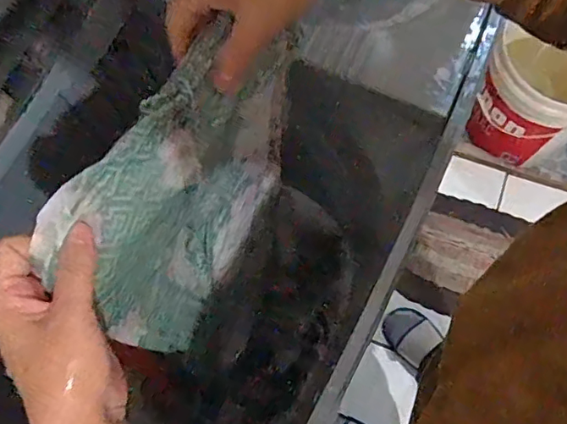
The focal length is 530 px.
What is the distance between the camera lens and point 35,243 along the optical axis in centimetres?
28.6

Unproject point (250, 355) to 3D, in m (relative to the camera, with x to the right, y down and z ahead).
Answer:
(-0.035, 0.154, 0.571)

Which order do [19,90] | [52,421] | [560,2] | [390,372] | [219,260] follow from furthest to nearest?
[390,372]
[219,260]
[19,90]
[560,2]
[52,421]

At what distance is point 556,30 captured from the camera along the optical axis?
0.300m

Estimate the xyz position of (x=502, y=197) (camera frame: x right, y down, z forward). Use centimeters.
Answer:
(52.4, -3.4, 127.0)

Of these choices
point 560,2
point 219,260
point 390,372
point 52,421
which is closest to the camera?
point 52,421

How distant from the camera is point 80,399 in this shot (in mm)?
262

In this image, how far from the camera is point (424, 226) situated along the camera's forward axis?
1.262 meters

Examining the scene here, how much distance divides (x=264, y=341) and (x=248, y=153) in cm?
23.5

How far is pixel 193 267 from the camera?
0.463m

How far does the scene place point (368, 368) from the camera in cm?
128.5

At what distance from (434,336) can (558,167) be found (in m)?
0.589

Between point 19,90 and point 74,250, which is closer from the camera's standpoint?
point 74,250

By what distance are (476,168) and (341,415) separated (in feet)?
2.145

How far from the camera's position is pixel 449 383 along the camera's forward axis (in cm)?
29.1

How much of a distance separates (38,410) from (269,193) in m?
0.307

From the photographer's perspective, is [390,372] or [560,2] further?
[390,372]

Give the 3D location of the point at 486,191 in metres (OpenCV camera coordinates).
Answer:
(0.483, -0.048, 1.264)

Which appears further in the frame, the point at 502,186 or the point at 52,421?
the point at 502,186

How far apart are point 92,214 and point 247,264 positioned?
275 millimetres

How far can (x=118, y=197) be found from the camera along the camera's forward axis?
30.6 centimetres

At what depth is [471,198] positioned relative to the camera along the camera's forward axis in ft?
4.217

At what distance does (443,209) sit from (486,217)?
102mm
